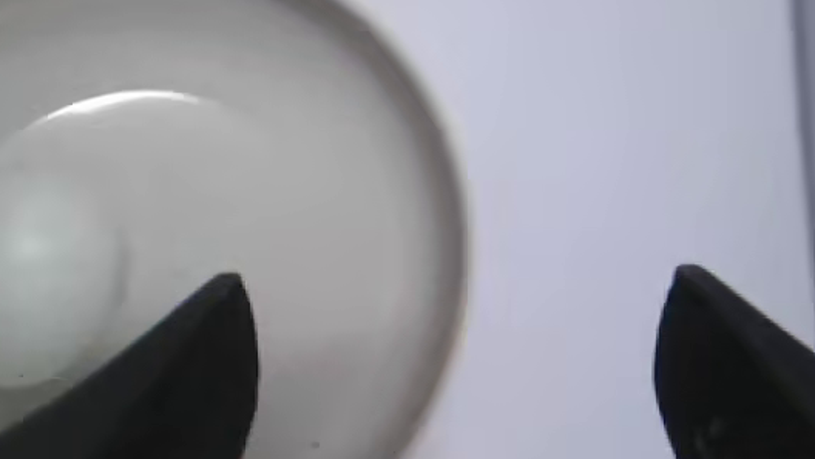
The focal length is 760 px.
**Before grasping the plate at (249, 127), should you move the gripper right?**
No.

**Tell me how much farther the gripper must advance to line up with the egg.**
Roughly 10.4 centimetres.

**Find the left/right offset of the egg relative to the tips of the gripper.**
12.3 centimetres to the left.

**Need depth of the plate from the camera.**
Roughly 25.7 centimetres.

